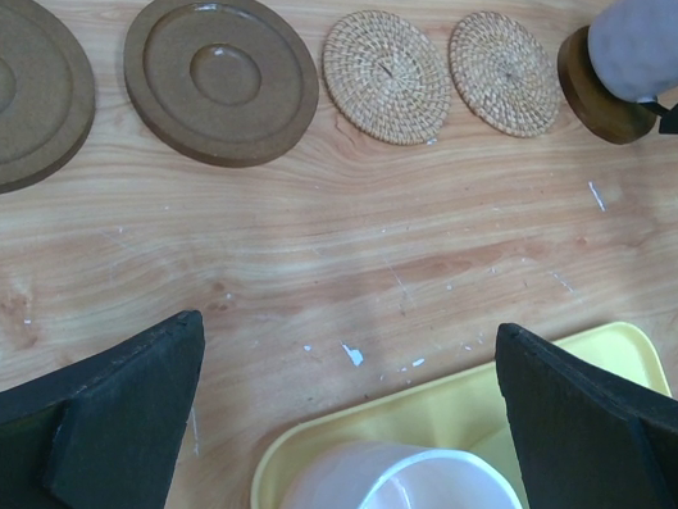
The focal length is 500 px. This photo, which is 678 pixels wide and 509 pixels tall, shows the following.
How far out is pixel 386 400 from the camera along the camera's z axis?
273mm

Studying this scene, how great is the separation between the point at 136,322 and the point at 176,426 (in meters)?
0.131

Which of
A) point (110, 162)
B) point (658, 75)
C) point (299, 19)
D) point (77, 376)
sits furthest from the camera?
point (658, 75)

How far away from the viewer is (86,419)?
84 millimetres

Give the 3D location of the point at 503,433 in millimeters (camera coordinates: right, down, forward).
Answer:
(101, 111, 303)

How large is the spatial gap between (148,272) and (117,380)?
6.62 inches

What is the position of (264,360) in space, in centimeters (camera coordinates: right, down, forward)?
(-3.9, 5.6, 26.4)

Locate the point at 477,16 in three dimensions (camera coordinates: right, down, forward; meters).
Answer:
(0.109, -0.187, 0.392)

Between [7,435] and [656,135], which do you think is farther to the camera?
[656,135]

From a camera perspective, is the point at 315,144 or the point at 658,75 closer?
the point at 315,144

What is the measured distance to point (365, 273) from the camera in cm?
30.0

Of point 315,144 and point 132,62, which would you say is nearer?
point 132,62

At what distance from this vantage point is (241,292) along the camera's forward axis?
0.883 feet

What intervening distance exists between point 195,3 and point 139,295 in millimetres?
171

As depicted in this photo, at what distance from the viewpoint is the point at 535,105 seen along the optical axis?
0.391m

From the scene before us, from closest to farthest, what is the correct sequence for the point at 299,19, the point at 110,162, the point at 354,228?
the point at 110,162
the point at 354,228
the point at 299,19

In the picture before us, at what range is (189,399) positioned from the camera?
0.137 m

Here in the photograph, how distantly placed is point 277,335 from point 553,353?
0.588 ft

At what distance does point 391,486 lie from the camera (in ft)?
0.837

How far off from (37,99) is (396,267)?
0.211 metres

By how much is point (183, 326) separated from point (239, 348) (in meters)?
0.132

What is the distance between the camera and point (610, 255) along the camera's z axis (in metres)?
0.387

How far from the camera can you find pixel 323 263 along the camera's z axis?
292 mm
